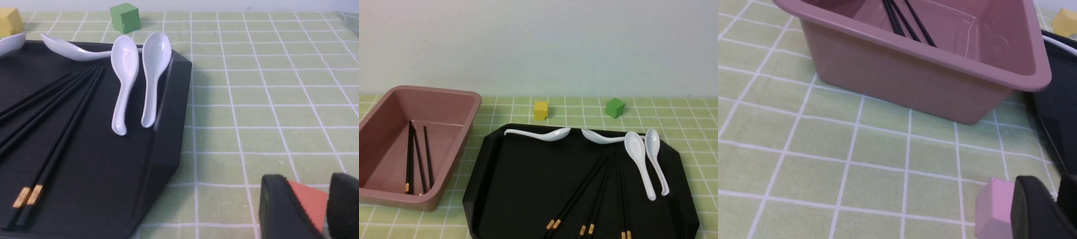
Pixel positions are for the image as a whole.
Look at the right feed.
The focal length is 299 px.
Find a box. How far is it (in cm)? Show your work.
Position in the image: (917, 79)
Edge pixels: (814, 62), (1048, 62)
Apparent size = 1048 - 814 = 234 px
True size: about 20.9 cm
Distance from the camera = focal length * true size / apparent size = 299 * 20.9 / 234 = 26.7 cm
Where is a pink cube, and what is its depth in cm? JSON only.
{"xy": [992, 209], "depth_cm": 22.4}
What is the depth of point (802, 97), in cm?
27.9
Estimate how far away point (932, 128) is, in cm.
30.5
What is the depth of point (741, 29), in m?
0.31
